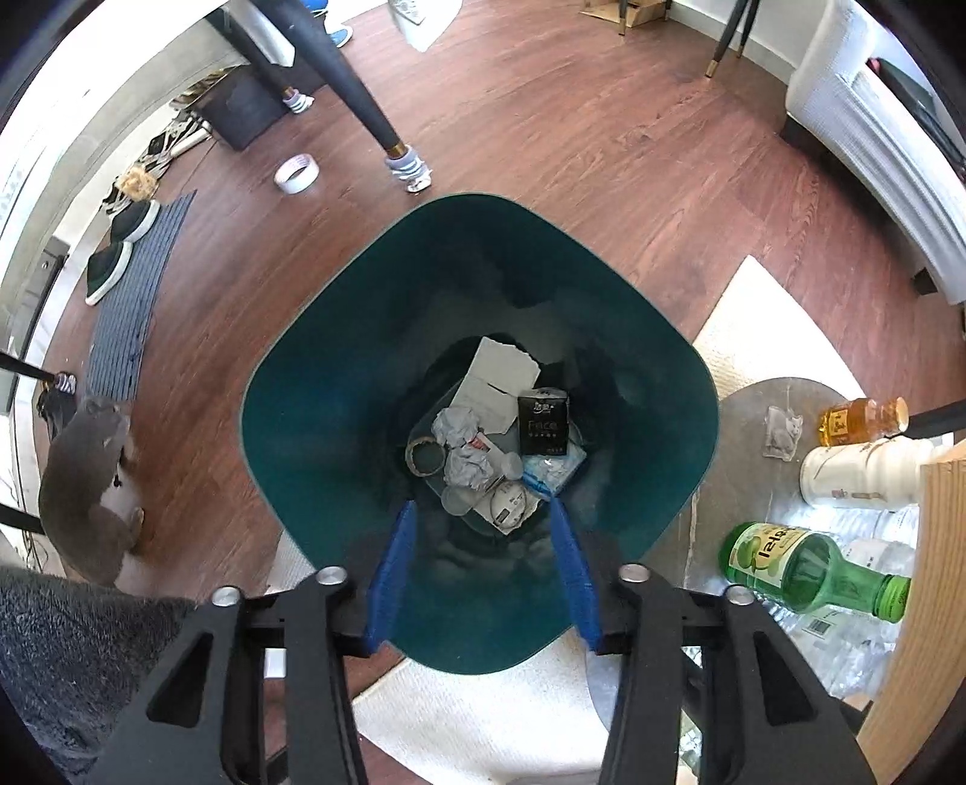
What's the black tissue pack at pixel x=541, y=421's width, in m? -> I'd say 0.054 metres.
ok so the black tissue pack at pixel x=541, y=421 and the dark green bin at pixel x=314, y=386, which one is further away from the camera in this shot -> The black tissue pack, I'd say.
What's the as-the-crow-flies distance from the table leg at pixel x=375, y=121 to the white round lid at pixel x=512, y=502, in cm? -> ~53.3 centimetres
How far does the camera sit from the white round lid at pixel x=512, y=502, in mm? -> The white round lid at pixel x=512, y=502 sits about 425 millimetres away.
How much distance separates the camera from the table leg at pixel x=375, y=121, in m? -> Estimated at 0.377 metres.
